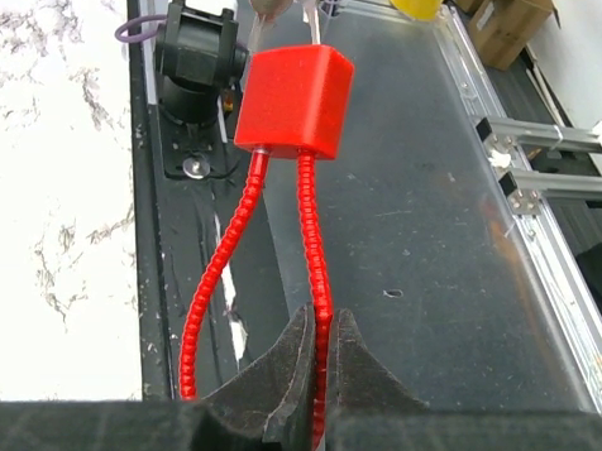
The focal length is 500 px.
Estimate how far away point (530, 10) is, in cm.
228.8
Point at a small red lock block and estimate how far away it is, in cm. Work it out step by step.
Pixel: (300, 84)
Edges: (283, 157), (306, 46)
Span in pixels = √((306 - 283)² + (157 - 46)²) = 113 px
Actual span ≈ 3.2 cm
Depth = focal length · actual span / span in pixels = 500 · 3.2 / 113 = 14.2 cm
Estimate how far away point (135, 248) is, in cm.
50.1
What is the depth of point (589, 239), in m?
2.106
